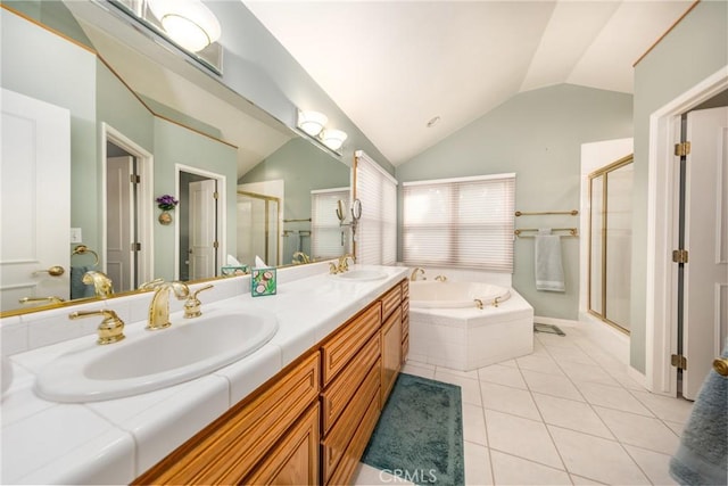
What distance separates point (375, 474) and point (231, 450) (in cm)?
105

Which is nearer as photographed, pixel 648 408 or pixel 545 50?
pixel 648 408

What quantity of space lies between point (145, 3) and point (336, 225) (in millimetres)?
1522

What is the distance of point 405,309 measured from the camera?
207 centimetres

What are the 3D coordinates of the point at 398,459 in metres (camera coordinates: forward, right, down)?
(1.28, 0.18, 1.11)

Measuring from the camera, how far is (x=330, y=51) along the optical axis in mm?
1586

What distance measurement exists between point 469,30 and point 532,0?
0.43 meters

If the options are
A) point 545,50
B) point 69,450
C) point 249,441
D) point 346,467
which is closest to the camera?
point 69,450

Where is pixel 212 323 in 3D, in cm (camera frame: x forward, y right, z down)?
(85, -51, 27)

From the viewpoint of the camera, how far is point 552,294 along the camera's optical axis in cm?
309

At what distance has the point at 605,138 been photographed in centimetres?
286

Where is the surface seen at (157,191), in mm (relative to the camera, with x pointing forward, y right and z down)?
(887, -732, -182)

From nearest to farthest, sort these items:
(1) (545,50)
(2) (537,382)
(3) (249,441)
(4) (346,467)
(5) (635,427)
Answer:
(3) (249,441) → (4) (346,467) → (5) (635,427) → (2) (537,382) → (1) (545,50)

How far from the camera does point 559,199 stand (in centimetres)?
303

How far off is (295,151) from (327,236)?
26.7 inches

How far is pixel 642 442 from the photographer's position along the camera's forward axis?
4.45 feet

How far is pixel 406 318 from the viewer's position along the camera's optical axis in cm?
212

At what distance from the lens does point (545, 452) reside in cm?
131

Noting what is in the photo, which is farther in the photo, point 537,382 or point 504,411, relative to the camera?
point 537,382

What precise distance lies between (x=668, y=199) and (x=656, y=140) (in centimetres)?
41

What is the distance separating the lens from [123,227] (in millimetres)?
796

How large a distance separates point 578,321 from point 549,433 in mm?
2155

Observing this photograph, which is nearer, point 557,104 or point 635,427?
point 635,427
